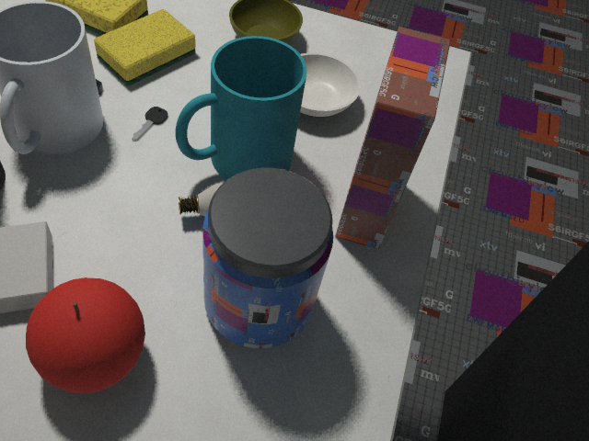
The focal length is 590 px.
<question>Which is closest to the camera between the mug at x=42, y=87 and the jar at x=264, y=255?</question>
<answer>jar</answer>
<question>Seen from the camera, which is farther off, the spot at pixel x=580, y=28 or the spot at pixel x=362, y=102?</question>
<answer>spot at pixel x=580, y=28</answer>
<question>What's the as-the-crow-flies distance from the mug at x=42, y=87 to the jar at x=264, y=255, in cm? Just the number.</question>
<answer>25.9</answer>
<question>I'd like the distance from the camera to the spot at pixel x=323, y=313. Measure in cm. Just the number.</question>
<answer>48.6</answer>
